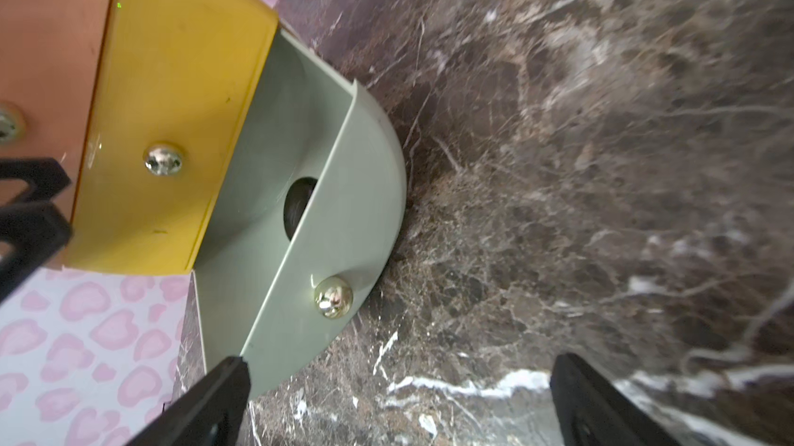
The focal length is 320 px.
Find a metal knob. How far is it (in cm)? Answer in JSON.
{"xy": [331, 293], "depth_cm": 18.2}
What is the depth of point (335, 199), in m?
0.160
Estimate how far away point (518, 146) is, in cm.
17.3
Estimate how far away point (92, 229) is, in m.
0.223
